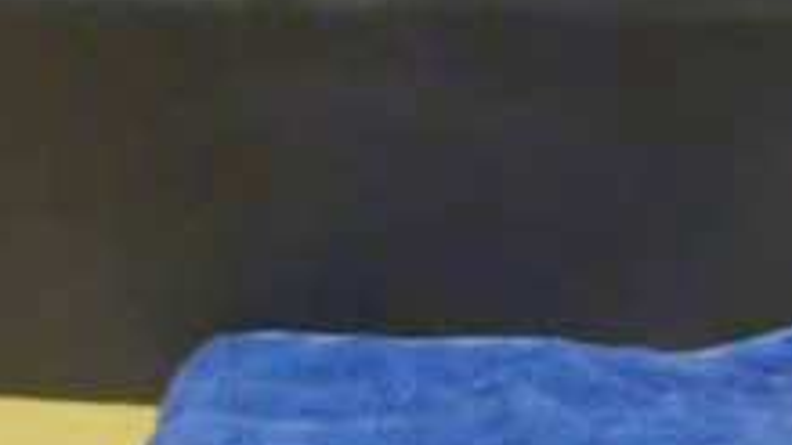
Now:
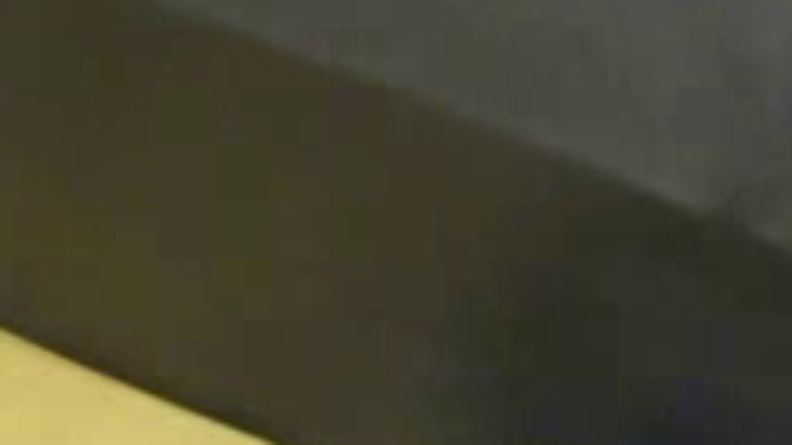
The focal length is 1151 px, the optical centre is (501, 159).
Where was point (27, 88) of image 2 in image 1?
out of view
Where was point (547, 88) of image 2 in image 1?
out of view
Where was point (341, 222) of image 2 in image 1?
out of view
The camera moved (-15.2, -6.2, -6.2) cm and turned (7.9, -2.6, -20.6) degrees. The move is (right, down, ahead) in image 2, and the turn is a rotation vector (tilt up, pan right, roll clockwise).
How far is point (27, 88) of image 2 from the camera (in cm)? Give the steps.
Match in image 1: out of view, so can't triangulate
Depth: about 47.7 cm
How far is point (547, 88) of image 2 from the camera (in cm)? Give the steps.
Match in image 1: out of view, so can't triangulate
Depth: about 50.8 cm
